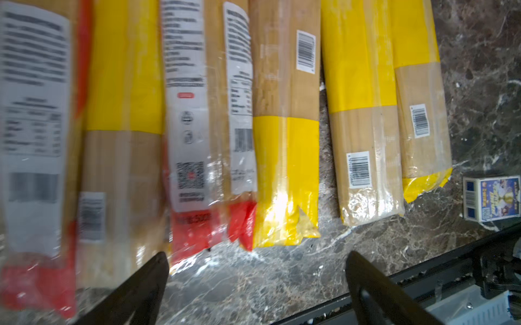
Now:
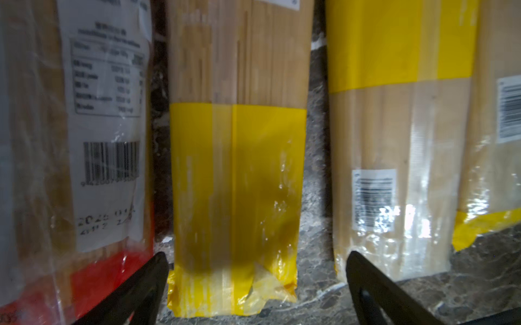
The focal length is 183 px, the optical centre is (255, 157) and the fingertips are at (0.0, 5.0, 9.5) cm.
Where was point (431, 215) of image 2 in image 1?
[389, 176]
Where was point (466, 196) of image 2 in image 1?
[406, 168]
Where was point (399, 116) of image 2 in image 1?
[366, 123]
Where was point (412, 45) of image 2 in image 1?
[368, 89]
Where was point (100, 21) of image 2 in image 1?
[241, 71]
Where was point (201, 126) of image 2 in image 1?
[273, 126]
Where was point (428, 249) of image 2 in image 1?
[391, 196]
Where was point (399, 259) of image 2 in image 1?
[377, 203]
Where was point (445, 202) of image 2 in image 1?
[395, 169]
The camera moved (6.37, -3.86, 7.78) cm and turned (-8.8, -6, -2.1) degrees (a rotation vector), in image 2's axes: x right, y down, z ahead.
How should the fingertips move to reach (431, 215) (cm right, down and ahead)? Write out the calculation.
Match in image 1: (389, 176)
Lens distortion: small
Corrected for the turn = (389, 176) rotated by (8.8, 6, 2.1) degrees = (420, 154)
Shift in y = 154 - 215 = -61 px
Pixels from centre = 154 - 157 = -3 px
Depth = (focal length * move down - pixels from centre * move ahead) / shift = (183 * (-3.86) - (-3) * 7.78) / (-61) = (-706.38 - (-23.34)) / (-61) = -683.04 / (-61) = 11.2 cm
Right of the camera ≈ 10.8 cm
Down from the camera ≈ 3.3 cm
From the fingertips = (right, down, depth) - fingertips = (10.8, 3.3, 11.2) - (0.0, 5.0, 9.5) = (10.8, -1.7, 1.7) cm
Between the fingers? no
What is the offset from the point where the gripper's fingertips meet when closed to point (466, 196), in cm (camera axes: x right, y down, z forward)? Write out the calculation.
Match in image 1: (406, 168)
Lens distortion: small
Corrected for the turn = (406, 168) rotated by (8.8, 6, 2.1) degrees = (441, 146)
Shift in y = 146 - 196 = -50 px
Pixels from centre = 146 - 157 = -11 px
Depth = (focal length * move down - pixels from centre * move ahead) / shift = (183 * (-3.86) - (-11) * 7.78) / (-50) = (-706.38 - (-85.58)) / (-50) = -620.8 / (-50) = 12.4 cm
Right of the camera ≈ 14.4 cm
Down from the camera ≈ 2.5 cm
From the fingertips = (right, down, depth) - fingertips = (14.4, 2.5, 12.4) - (0.0, 5.0, 9.5) = (14.4, -2.5, 2.9) cm
Between the fingers? no
